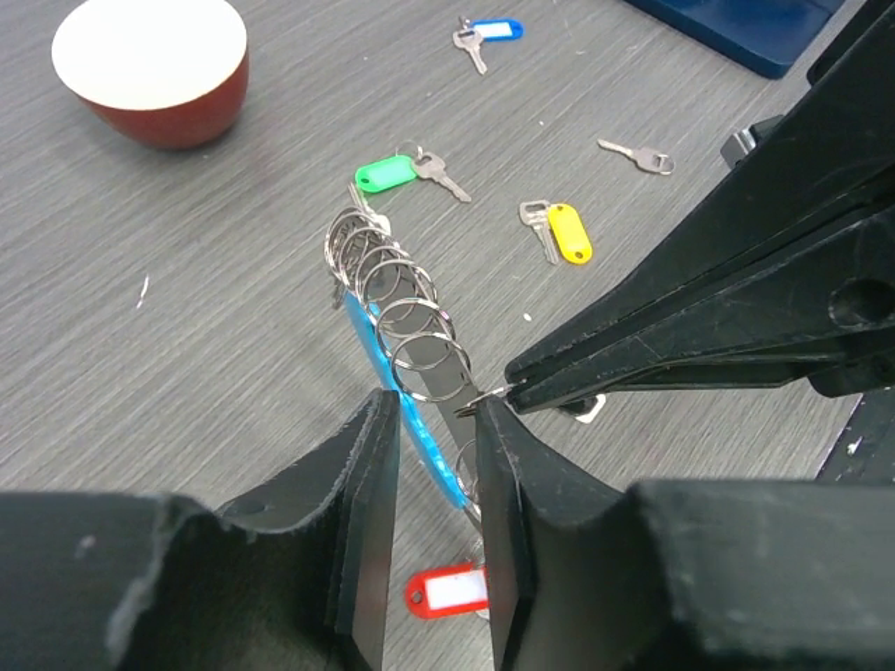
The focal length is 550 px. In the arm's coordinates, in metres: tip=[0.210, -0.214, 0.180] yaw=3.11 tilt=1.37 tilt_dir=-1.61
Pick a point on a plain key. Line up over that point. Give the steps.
Plain key: at (653, 161)
Spot straight below the gripper: (421, 516)
Error right in the picture ≈ 0.170 m
Error up in the picture ≈ 0.259 m
Picture right, in the arm's axes = (cos(yaw), sin(yaw)) = (cos(3.11), sin(3.11)) = (-1.000, 0.032)
Picture up, in the arm's axes = (-sin(yaw), cos(yaw)) = (-0.032, -1.000)
Move = error right × picture right + error up × picture up = 0.170 × (-1.000, 0.032) + 0.259 × (-0.032, -1.000) = (-0.178, -0.254) m
Goal = tip + move = (0.210, -0.214) + (-0.178, -0.254) = (0.032, -0.468) m
Length of the move = √((-0.178)² + (-0.254)²) = 0.310 m
Lined up before the move (within 0.02 m)? 0.310 ≥ 0.02, so no
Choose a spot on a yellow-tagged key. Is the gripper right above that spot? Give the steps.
Yellow-tagged key: at (567, 227)
Spot straight below the gripper: (421, 516)
Error right in the picture ≈ 0.095 m
Error up in the picture ≈ 0.190 m
Picture right, in the arm's axes = (cos(yaw), sin(yaw)) = (cos(3.11), sin(3.11)) = (-1.000, 0.032)
Picture up, in the arm's axes = (-sin(yaw), cos(yaw)) = (-0.032, -1.000)
Move = error right × picture right + error up × picture up = 0.095 × (-1.000, 0.032) + 0.190 × (-0.032, -1.000) = (-0.101, -0.187) m
Goal = tip + move = (0.210, -0.214) + (-0.101, -0.187) = (0.109, -0.401) m
Length of the move = √((-0.101)² + (-0.187)²) = 0.213 m
Lined up (within 0.02 m)? 0.213 ≥ 0.02, so no
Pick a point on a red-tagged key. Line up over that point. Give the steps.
Red-tagged key: at (449, 590)
Spot straight below the gripper: (421, 516)
Error right in the picture ≈ 0.015 m
Error up in the picture ≈ -0.037 m
Picture right, in the arm's axes = (cos(yaw), sin(yaw)) = (cos(3.11), sin(3.11)) = (-1.000, 0.032)
Picture up, in the arm's axes = (-sin(yaw), cos(yaw)) = (-0.032, -1.000)
Move = error right × picture right + error up × picture up = 0.015 × (-1.000, 0.032) + (-0.037) × (-0.032, -1.000) = (-0.014, 0.037) m
Goal = tip + move = (0.210, -0.214) + (-0.014, 0.037) = (0.196, -0.177) m
Length of the move = √((-0.014)² + 0.037²) = 0.040 m
Lined up before the move (within 0.02 m)? 0.040 ≥ 0.02, so no
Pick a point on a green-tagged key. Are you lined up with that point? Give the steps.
Green-tagged key: at (393, 171)
Spot straight below the gripper: (421, 516)
Error right in the picture ≈ -0.025 m
Error up in the picture ≈ 0.231 m
Picture right, in the arm's axes = (cos(yaw), sin(yaw)) = (cos(3.11), sin(3.11)) = (-1.000, 0.032)
Picture up, in the arm's axes = (-sin(yaw), cos(yaw)) = (-0.032, -1.000)
Move = error right × picture right + error up × picture up = -0.025 × (-1.000, 0.032) + 0.231 × (-0.032, -1.000) = (0.018, -0.232) m
Goal = tip + move = (0.210, -0.214) + (0.018, -0.232) = (0.228, -0.446) m
Length of the move = √(0.018² + (-0.232)²) = 0.233 m
Lined up (within 0.02 m)? 0.233 ≥ 0.02, so no
